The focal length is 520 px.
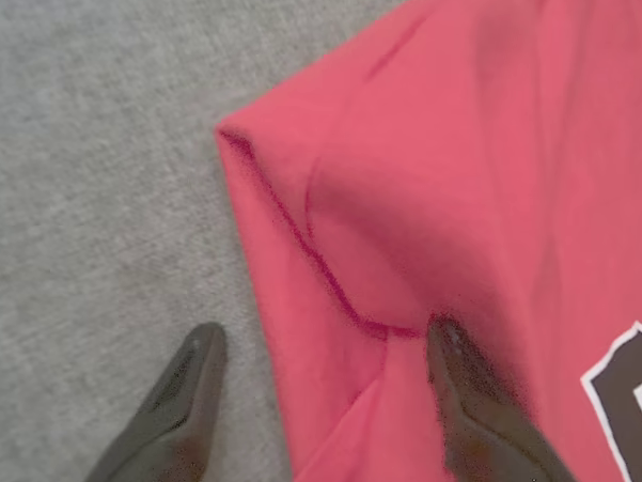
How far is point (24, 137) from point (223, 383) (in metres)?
0.06

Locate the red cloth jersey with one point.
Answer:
(527, 173)

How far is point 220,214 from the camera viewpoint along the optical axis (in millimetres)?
104

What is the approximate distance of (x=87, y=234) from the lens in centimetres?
9.2

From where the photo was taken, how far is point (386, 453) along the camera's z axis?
0.10m

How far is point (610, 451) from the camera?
0.439 ft

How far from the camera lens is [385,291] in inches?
4.11

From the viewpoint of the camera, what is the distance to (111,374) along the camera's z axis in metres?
0.09

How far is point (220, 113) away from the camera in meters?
0.11

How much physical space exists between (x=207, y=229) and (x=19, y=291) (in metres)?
0.03

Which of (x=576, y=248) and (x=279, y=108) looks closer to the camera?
(x=279, y=108)

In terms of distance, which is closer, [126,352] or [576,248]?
[126,352]

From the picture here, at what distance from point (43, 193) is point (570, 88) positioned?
146 mm

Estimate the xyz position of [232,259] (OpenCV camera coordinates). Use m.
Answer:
(-0.017, 0.004, 0.103)

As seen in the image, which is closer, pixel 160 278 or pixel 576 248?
pixel 160 278

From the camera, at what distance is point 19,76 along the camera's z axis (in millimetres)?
94

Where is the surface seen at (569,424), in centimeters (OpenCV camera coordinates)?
(6.4, 4.7, 12.9)

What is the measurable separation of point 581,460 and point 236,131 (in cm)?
11.7
